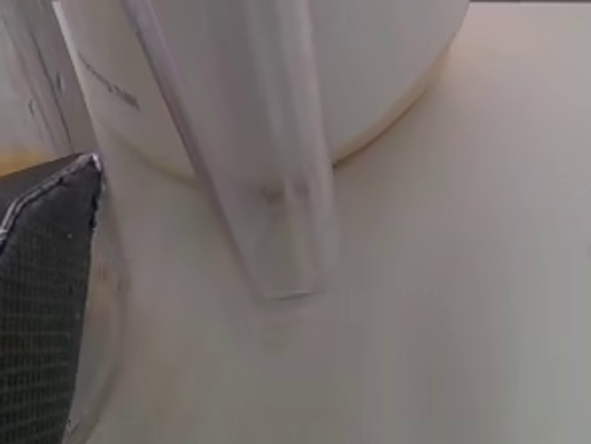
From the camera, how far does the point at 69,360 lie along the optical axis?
0.09 metres

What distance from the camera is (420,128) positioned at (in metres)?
0.25

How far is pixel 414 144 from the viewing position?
0.24m

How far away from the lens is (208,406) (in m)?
0.20

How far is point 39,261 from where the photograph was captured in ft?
0.26

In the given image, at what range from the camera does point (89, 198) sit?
9.7 centimetres

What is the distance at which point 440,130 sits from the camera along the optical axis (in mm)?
248

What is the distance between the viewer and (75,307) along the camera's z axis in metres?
0.09
